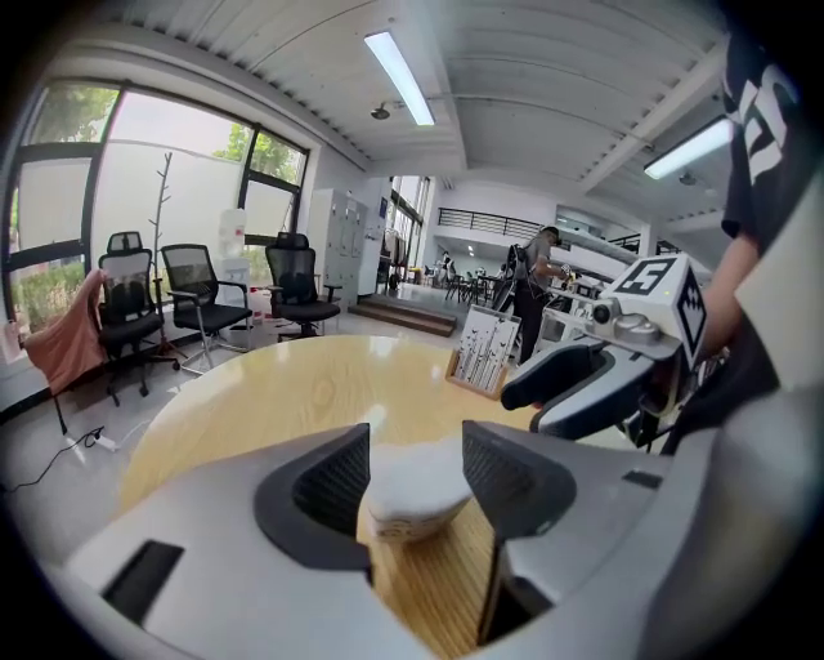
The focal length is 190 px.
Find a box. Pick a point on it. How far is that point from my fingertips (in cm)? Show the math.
Where the fingertips would meet: pixel (429, 418), depth ≈ 11.0 cm
Box: pixel (484, 351), depth ≈ 33.0 cm
Ahead = object depth - fingertip depth = 33.0 - 11.0 = 22.0 cm
Right of the fingertips ≈ 11.3 cm
Down from the fingertips ≈ -1.4 cm
Straight-line distance = sqrt(ahead^2 + right^2 + down^2) = sqrt(22.0^2 + 11.3^2 + (-1.4)^2) = 24.8 cm
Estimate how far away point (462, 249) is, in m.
4.738
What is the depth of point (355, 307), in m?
3.380
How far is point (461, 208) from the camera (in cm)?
436.9
